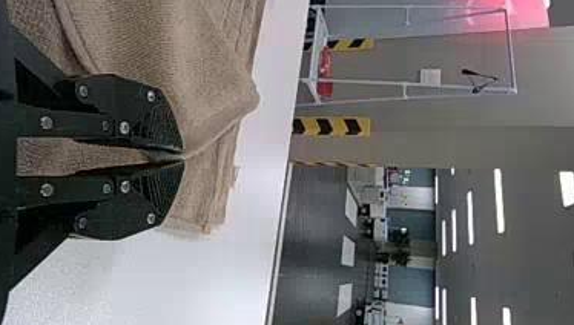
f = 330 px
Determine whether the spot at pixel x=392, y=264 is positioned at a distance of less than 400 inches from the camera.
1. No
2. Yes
1
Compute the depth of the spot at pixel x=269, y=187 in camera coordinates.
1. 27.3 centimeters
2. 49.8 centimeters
2
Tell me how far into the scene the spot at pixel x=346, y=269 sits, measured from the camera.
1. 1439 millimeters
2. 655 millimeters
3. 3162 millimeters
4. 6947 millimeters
4
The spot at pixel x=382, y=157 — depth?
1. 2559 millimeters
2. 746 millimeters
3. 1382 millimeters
1
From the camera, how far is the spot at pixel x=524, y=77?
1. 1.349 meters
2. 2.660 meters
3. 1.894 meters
3
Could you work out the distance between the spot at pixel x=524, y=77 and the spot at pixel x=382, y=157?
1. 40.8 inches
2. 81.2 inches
1
